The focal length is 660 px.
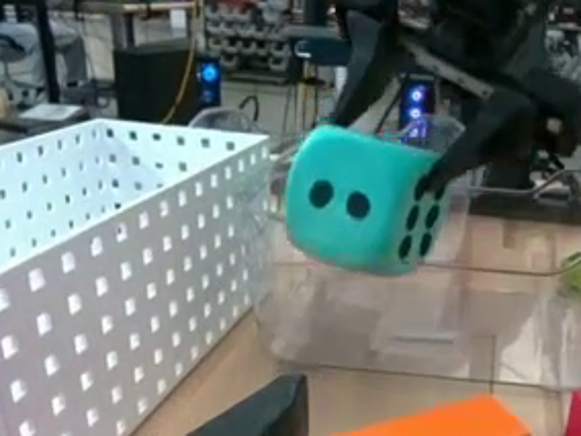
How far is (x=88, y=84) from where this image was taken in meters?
4.196

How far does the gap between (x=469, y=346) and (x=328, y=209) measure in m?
0.123

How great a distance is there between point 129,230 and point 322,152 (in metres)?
0.115

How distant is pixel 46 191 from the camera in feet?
1.675

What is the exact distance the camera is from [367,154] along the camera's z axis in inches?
15.14

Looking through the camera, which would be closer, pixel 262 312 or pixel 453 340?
pixel 453 340

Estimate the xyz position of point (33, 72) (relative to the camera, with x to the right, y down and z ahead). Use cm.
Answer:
(-146.6, -83.2, 428.1)

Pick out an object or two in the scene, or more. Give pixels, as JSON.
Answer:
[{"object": "clear plastic box", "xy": [442, 297]}]

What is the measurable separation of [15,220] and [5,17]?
406.4 centimetres

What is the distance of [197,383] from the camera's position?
412 mm

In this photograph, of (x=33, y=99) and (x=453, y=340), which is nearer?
(x=453, y=340)

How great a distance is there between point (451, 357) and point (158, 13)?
4054 millimetres

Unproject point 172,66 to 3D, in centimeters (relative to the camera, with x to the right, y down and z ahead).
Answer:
(-62.2, -82.4, 392.2)

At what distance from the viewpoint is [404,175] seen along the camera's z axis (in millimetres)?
382

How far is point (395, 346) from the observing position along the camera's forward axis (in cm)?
41.2

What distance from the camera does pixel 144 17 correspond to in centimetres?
418.9

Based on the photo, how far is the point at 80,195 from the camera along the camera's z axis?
21.45 inches

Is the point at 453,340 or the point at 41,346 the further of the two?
the point at 453,340
